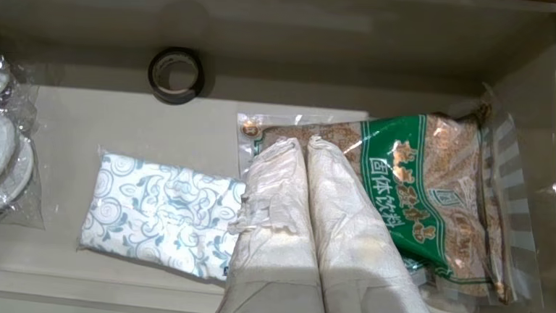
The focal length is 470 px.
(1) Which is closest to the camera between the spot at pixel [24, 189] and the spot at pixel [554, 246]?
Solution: spot at pixel [554, 246]
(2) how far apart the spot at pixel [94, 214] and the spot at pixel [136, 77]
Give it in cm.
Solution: 17.8
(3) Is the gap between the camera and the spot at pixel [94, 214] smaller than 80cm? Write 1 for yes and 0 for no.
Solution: 1
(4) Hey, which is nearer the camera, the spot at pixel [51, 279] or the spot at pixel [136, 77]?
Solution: spot at pixel [51, 279]
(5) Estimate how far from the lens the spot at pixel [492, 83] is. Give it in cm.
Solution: 51.8
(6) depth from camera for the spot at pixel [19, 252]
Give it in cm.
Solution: 49.9
